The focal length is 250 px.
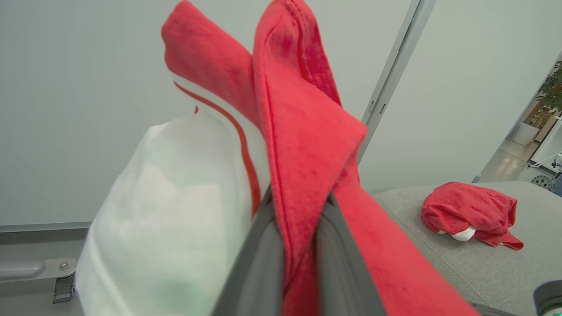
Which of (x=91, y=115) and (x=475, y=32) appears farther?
(x=475, y=32)

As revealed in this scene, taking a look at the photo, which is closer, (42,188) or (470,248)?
(470,248)

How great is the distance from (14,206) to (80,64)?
33.1 centimetres

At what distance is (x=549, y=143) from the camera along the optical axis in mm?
2842

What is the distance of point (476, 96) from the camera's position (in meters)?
0.923

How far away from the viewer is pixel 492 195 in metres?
0.475

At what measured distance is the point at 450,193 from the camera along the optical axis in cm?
48.7

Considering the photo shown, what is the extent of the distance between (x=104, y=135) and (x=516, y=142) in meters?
5.310

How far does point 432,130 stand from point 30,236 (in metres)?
1.238

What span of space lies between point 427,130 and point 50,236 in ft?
3.836

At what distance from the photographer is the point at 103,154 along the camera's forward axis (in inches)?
20.31

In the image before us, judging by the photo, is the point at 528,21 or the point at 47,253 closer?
the point at 47,253

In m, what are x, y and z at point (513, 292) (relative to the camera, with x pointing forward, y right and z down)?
(0.375, 0.372, 0.217)

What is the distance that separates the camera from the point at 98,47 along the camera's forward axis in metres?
0.419

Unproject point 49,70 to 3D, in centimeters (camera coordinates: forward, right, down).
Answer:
(41.0, -37.9, -14.3)

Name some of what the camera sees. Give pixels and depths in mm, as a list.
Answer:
- grey seat (553,244): 500 mm

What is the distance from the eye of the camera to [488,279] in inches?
15.59

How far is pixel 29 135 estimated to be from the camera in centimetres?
44.6
